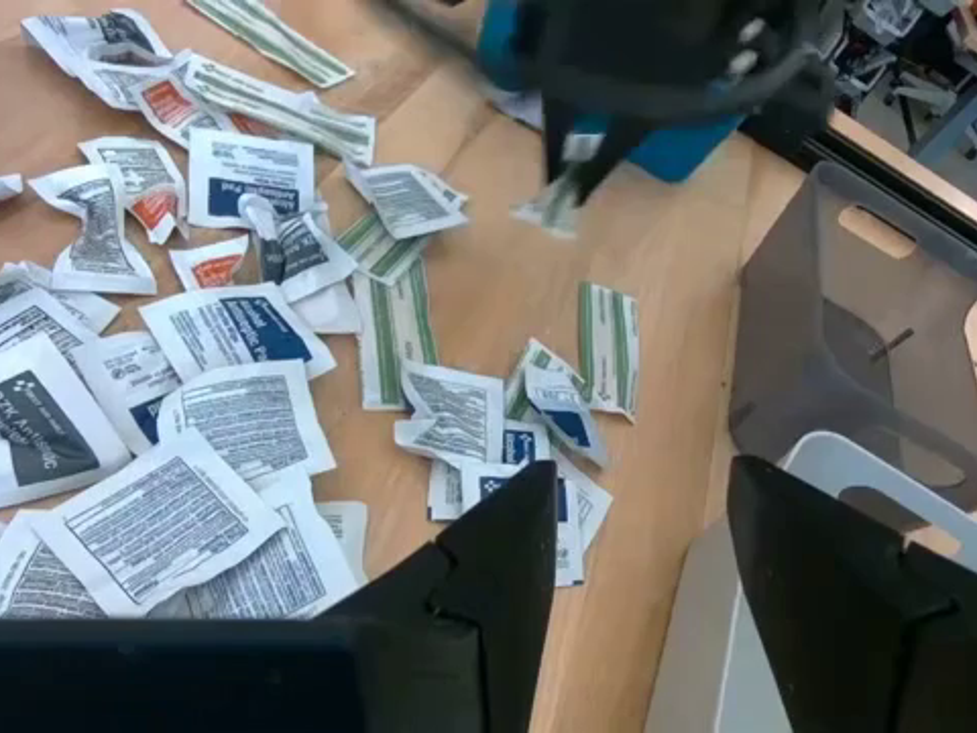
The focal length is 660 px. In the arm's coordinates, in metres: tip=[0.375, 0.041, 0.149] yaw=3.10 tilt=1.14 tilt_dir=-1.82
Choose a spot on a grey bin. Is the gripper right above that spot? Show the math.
Grey bin: pixel (870, 365)
Where the gripper would land: (419, 715)
Gap right in the picture ~ 0.268 m
Gap up in the picture ~ 0.244 m
Picture right, in the arm's axes = (cos(yaw), sin(yaw)) = (cos(3.10), sin(3.10)) = (-0.999, 0.042)
Picture up, in the arm's axes = (-sin(yaw), cos(yaw)) = (-0.042, -0.999)
Move = gap right * picture right + gap up * picture up = 0.268 * (-0.999, 0.042) + 0.244 * (-0.042, -0.999) = (-0.278, -0.232) m
New position = tip + move = (0.375, 0.041) + (-0.278, -0.232) = (0.097, -0.191) m
Length of the move = sqrt((-0.278)**2 + (-0.232)**2) = 0.362 m
Lined up (within 0.02 m)? 0.362 >= 0.02, so no
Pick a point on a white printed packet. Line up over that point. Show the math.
White printed packet: pixel (29, 446)
Where the gripper would land: (419, 715)
Gap right in the picture ~ -0.133 m
Gap up in the picture ~ 0.056 m
Picture right, in the arm's axes = (cos(yaw), sin(yaw)) = (cos(3.10), sin(3.10)) = (-0.999, 0.042)
Picture up, in the arm's axes = (-sin(yaw), cos(yaw)) = (-0.042, -0.999)
Move = gap right * picture right + gap up * picture up = -0.133 * (-0.999, 0.042) + 0.056 * (-0.042, -0.999) = (0.131, -0.062) m
New position = tip + move = (0.375, 0.041) + (0.131, -0.062) = (0.506, -0.021) m
Length of the move = sqrt(0.131**2 + (-0.062)**2) = 0.145 m
Lined up before the move (within 0.02 m)? 0.145 >= 0.02, so no
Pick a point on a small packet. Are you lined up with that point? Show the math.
Small packet: pixel (548, 387)
Where the gripper would land: (419, 715)
Gap right in the picture ~ 0.032 m
Gap up in the picture ~ 0.135 m
Picture right, in the arm's axes = (cos(yaw), sin(yaw)) = (cos(3.10), sin(3.10)) = (-0.999, 0.042)
Picture up, in the arm's axes = (-sin(yaw), cos(yaw)) = (-0.042, -0.999)
Move = gap right * picture right + gap up * picture up = 0.032 * (-0.999, 0.042) + 0.135 * (-0.042, -0.999) = (-0.038, -0.134) m
New position = tip + move = (0.375, 0.041) + (-0.038, -0.134) = (0.337, -0.093) m
Length of the move = sqrt((-0.038)**2 + (-0.134)**2) = 0.139 m
Lined up (within 0.02 m)? 0.139 >= 0.02, so no
